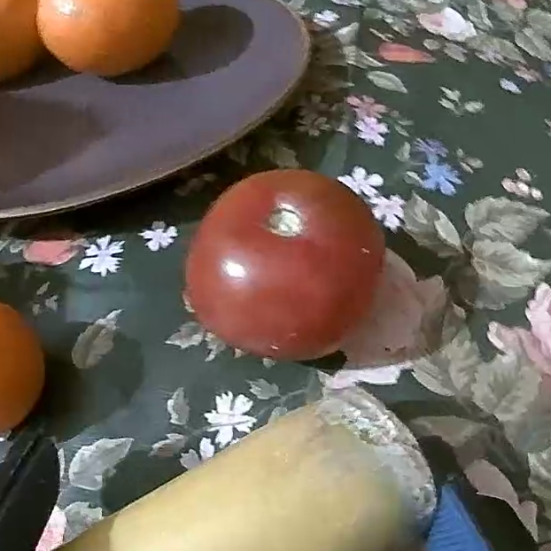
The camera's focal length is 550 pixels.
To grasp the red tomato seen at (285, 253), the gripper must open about 4.3 cm.
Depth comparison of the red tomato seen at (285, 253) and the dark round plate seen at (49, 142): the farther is the dark round plate.
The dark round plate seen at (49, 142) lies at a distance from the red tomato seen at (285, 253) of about 13.7 cm.
